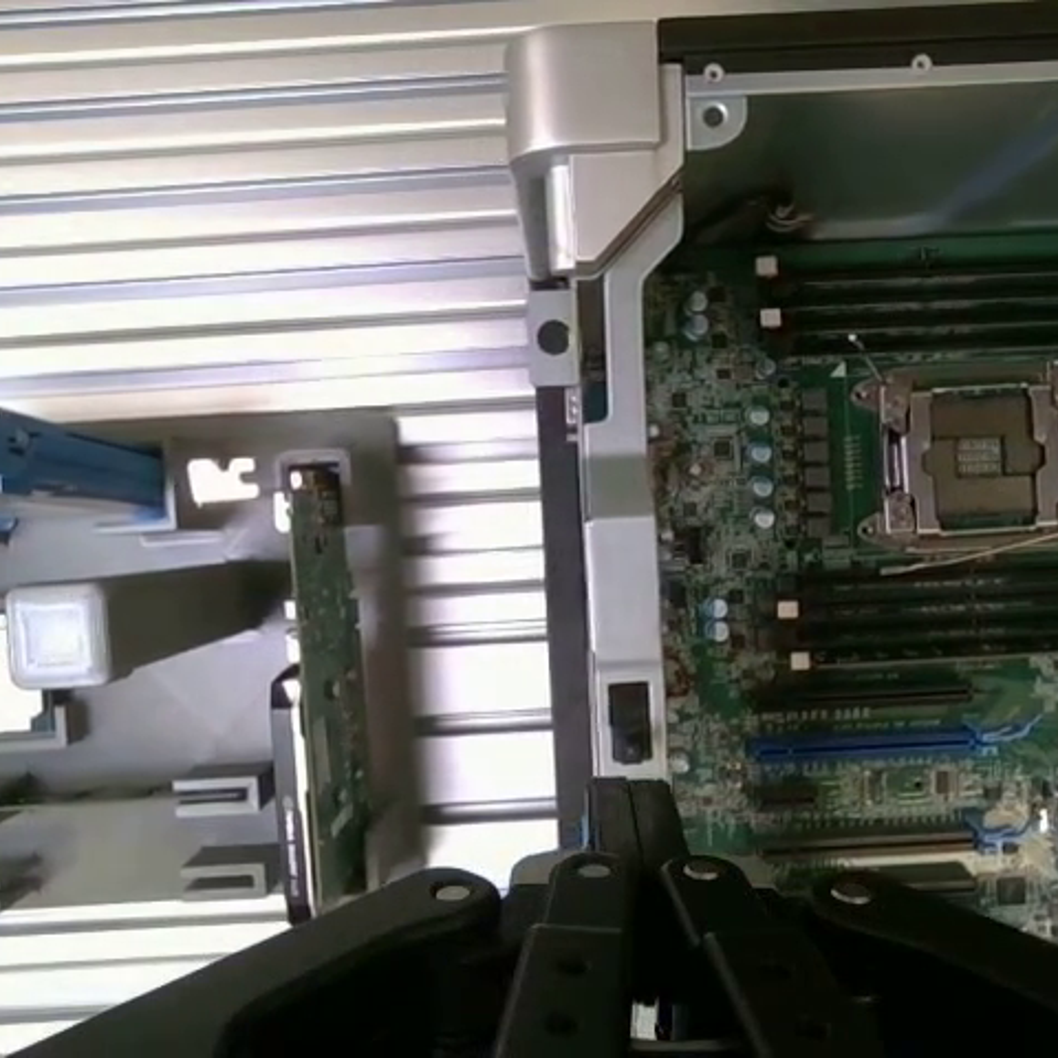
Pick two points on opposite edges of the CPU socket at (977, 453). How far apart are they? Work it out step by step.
True size ≈ 7.3 cm
Edge pixels: (974, 370), (981, 548)
Size in the image = √((981 - 974)² + (548 - 370)²) = 178 px
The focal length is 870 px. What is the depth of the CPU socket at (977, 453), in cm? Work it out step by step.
Depth = focal length · true size / size in the image = 870 · 7.3 / 178 = 35.7 cm
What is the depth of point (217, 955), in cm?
38.5
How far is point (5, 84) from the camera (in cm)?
37.8
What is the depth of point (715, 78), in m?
0.21
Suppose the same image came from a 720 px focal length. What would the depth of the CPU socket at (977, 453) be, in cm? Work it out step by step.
Depth = focal length · true size / size in the image = 720 · 7.3 / 178 = 29.5 cm
